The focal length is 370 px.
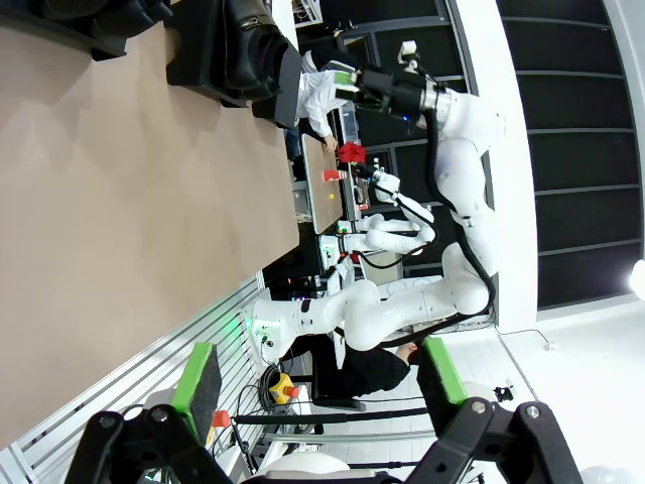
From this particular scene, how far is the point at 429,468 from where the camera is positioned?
7.9cm

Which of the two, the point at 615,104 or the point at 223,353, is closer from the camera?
the point at 223,353

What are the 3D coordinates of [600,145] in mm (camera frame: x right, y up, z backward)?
(3336, 1219, -3346)

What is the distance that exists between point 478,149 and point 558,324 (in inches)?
159.79

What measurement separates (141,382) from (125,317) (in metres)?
0.260

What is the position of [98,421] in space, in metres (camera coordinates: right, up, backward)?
(-0.069, -0.054, -0.089)

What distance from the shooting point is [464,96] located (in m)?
0.611

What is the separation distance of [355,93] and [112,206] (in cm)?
45.6

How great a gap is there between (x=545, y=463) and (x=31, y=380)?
38.5 centimetres

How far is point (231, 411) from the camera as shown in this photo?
896 mm

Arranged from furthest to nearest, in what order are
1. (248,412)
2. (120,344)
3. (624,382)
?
(624,382)
(248,412)
(120,344)

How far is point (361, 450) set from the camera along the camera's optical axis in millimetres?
2533

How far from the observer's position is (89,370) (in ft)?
1.088

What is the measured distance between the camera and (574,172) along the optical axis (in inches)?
138.15

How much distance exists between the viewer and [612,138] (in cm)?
328.0

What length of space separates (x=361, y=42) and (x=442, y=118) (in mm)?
4074

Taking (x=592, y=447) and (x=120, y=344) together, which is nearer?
(x=120, y=344)

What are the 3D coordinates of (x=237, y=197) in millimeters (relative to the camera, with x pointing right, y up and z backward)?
(-187, 113, -797)

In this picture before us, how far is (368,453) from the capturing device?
8.158 feet

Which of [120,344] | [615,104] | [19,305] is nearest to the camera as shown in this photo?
[19,305]

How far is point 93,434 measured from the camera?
0.084 metres

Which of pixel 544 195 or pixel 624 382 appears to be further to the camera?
pixel 544 195

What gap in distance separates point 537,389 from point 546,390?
9.0 cm
